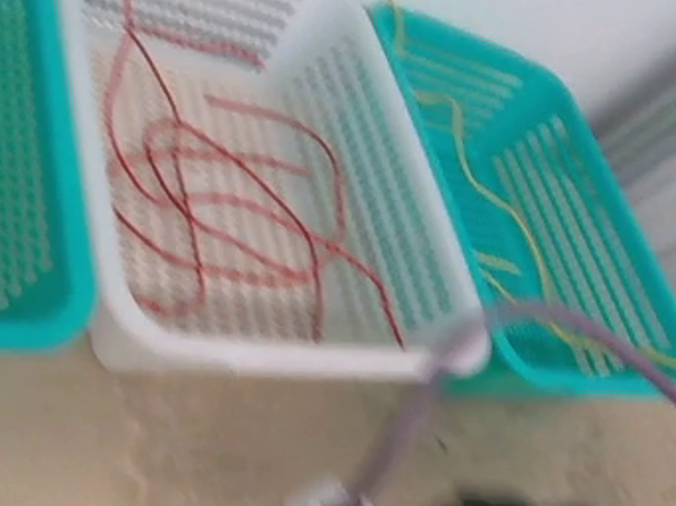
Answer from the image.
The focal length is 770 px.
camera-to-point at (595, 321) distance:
72.5 centimeters
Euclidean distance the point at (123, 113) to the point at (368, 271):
21.0 centimeters
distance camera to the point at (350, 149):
60.1 centimeters
